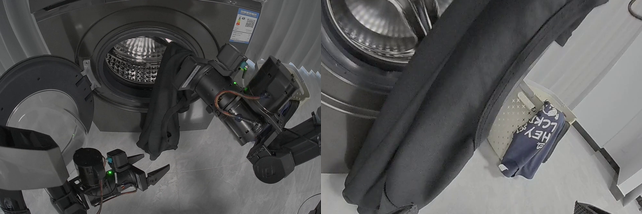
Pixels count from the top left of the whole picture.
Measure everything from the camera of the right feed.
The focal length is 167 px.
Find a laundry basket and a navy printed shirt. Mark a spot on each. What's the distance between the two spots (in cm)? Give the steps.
Laundry basket: at (511, 116), depth ~ 73.7 cm
Navy printed shirt: at (536, 146), depth ~ 63.5 cm
Offset across the image ~ 14.6 cm
Depth offset = 73.7 - 63.5 = 10.2 cm
Straight-line distance = sqrt(offset across the image**2 + depth offset**2) = sqrt(14.6**2 + 10.2**2) = 17.8 cm
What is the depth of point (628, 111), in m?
1.84
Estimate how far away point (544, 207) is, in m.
0.73
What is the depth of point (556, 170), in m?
1.06
